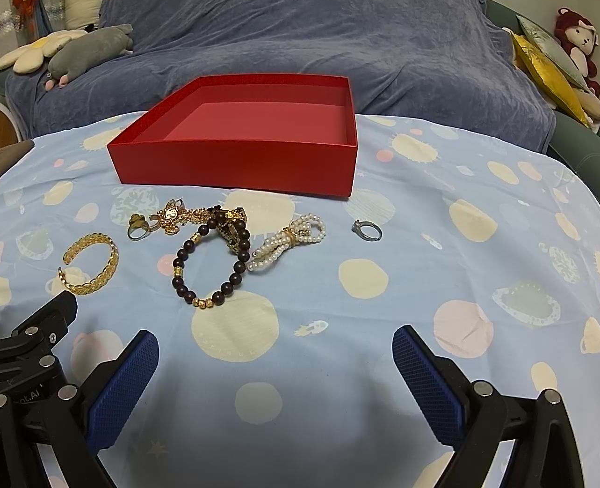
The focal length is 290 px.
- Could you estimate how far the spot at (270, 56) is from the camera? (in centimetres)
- It's about 71.9 centimetres away.
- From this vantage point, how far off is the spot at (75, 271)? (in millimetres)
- Roughly 178 millimetres.
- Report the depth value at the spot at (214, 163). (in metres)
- 0.233 metres, roughly.
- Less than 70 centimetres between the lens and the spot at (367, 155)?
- yes
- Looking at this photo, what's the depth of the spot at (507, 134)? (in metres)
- 0.746 metres from the camera.
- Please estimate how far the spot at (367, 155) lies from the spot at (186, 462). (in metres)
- It comes to 0.313 metres.
